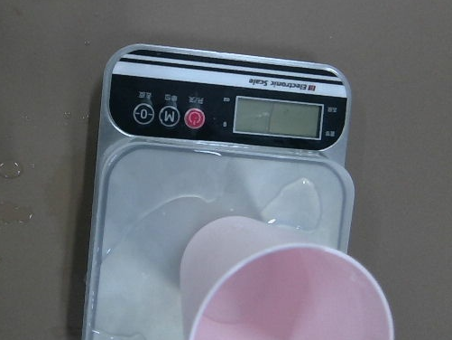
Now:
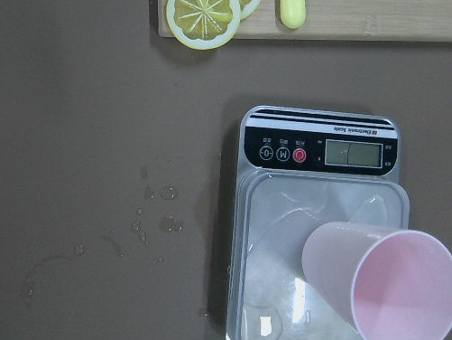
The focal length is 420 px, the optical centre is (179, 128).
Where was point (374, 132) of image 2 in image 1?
[312, 87]
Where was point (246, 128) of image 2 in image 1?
[113, 77]
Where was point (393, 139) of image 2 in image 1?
[341, 98]
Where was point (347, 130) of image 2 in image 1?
[270, 84]
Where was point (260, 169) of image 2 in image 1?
[129, 137]
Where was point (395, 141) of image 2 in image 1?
[343, 101]
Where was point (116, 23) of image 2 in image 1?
out of view
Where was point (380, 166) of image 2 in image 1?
[318, 137]
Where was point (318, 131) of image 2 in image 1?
[226, 84]
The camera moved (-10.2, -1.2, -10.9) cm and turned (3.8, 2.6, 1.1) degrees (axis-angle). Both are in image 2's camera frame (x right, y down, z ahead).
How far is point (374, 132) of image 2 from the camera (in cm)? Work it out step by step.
In image 1: (312, 87)
Lens distortion: small
Corrected for the turn = (312, 87) rotated by (-3.8, -2.6, -1.1) degrees = (290, 113)
Shift in x = 290 - 374 = -84 px
Pixels from centre = 290 - 179 = 111 px
Depth = (focal length * move right - pixels from centre * move ahead) / shift = (420 * (-10.2) - 111 * (-10.9)) / (-84) = (-4284 - (-1209.9)) / (-84) = -3074.1 / (-84) = 36.6 cm
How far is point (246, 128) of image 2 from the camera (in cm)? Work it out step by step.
In image 1: (113, 77)
Lens distortion: small
Corrected for the turn = (113, 77) rotated by (-3.8, -2.6, -1.1) degrees = (93, 106)
Shift in x = 93 - 246 = -153 px
Pixels from centre = 93 - 179 = -86 px
Depth = (focal length * move right - pixels from centre * move ahead) / shift = (420 * (-10.2) - (-86) * (-10.9)) / (-153) = (-4284 - 937.4) / (-153) = -5221.4 / (-153) = 34.1 cm
